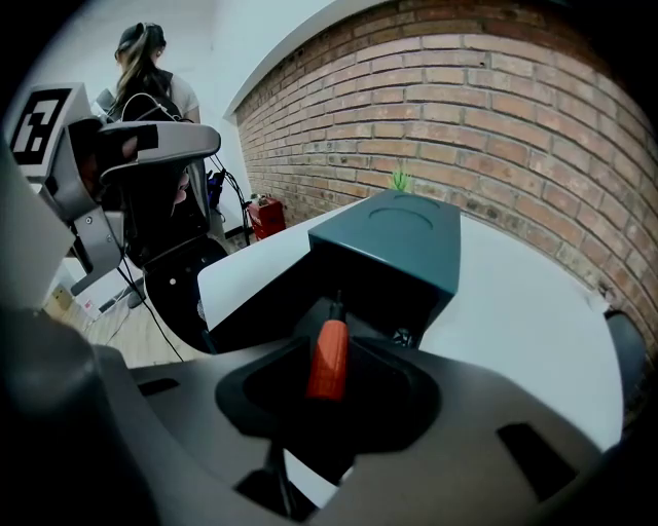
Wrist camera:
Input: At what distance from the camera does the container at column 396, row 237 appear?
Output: 5.8 inches
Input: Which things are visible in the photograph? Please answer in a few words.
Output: Brick wall, white table, teal box, orange-handled tool, person, robotic equipment, green plant
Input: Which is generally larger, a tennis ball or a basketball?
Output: A basketball is generally larger than a tennis ball.
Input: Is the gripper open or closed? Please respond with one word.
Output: Closed
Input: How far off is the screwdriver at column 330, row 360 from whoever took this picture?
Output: 3.5 inches
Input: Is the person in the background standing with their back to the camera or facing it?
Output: The person has their back to the camera.
